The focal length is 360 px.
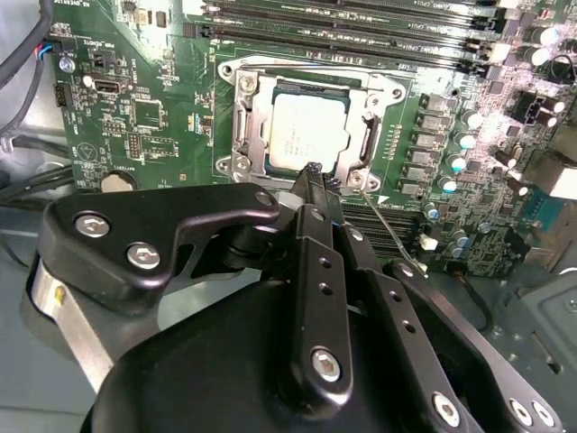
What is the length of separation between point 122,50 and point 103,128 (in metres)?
0.05

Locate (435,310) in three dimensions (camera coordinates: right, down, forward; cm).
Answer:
(4.2, 2.7, 10.1)

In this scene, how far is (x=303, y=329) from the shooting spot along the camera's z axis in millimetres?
67

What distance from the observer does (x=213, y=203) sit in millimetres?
99

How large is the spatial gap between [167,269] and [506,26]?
183 millimetres

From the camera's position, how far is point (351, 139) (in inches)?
8.03

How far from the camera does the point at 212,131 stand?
211 mm

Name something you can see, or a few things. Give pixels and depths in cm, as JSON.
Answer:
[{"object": "cpu", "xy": [307, 136], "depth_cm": 20.2}]

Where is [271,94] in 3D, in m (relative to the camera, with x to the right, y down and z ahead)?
(-0.008, -0.065, 0.192)

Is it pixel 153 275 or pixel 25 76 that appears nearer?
pixel 153 275

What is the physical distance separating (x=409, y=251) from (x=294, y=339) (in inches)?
7.67

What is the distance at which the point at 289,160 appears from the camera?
0.688ft

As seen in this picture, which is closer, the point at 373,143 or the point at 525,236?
the point at 373,143

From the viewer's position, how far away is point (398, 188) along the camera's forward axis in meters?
0.23

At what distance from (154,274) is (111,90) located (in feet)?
0.52

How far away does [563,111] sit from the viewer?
19.8 centimetres

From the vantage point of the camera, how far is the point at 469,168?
0.712 feet

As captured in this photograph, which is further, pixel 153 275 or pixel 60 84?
pixel 60 84
